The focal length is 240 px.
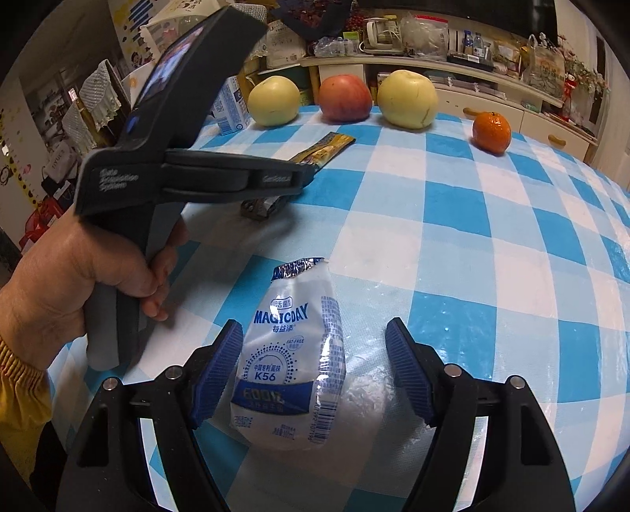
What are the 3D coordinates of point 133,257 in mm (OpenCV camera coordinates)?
(-84, -1, 87)

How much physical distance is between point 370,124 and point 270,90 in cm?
14.6

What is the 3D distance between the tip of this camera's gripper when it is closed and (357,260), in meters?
0.05

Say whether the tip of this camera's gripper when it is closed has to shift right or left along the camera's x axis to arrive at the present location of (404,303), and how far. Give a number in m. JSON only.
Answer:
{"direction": "right", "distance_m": 0.048}

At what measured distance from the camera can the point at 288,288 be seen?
11.1 cm

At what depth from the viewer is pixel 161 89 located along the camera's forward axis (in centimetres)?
6.3

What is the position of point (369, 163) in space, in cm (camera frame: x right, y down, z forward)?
(5.1, -9.3, 21.6)

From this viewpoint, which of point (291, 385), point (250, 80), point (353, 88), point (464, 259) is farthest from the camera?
point (250, 80)

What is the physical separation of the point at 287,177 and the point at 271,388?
0.10m

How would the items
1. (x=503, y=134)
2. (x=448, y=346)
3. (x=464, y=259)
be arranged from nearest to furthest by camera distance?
(x=448, y=346) → (x=464, y=259) → (x=503, y=134)

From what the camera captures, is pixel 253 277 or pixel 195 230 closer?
pixel 253 277

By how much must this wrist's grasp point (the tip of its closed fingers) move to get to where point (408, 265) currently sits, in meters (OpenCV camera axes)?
(0.056, -0.034, 0.014)

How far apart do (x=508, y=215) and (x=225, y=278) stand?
22.8cm

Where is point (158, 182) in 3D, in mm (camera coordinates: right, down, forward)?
(-61, -30, 75)

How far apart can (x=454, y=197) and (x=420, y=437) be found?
0.17 metres

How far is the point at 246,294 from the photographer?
0.15 m

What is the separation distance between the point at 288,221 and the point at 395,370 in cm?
13.0

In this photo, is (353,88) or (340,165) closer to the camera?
(340,165)

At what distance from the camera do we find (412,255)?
147 mm

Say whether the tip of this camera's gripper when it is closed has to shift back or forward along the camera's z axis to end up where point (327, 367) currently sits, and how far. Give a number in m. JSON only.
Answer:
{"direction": "back", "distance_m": 0.041}

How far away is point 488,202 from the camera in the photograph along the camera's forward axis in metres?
0.16

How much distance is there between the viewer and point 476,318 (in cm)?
11.4

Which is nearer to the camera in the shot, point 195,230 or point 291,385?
point 291,385

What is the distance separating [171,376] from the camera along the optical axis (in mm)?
66

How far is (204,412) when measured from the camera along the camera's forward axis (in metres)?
0.06

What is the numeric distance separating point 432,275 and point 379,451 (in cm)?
10.3

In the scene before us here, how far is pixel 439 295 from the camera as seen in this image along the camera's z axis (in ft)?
0.42
